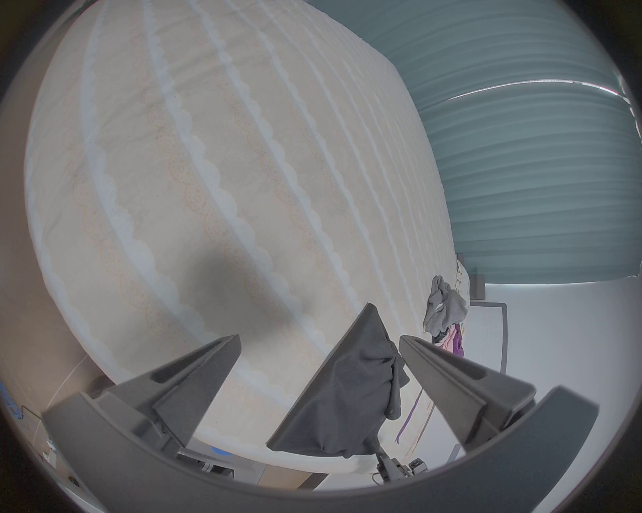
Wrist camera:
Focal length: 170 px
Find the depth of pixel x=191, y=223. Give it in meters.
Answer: That's 0.111 meters.
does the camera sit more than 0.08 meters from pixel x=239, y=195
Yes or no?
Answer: yes
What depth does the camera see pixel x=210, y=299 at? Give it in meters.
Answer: Around 0.118 meters.
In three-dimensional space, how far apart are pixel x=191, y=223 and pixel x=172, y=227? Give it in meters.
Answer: I'd say 0.014 meters.
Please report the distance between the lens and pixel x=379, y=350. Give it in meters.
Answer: Estimated at 0.250 meters.
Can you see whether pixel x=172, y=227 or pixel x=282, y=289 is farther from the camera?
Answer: Pixel x=282, y=289 is further.
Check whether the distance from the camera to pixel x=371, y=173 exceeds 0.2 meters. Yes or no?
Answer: yes
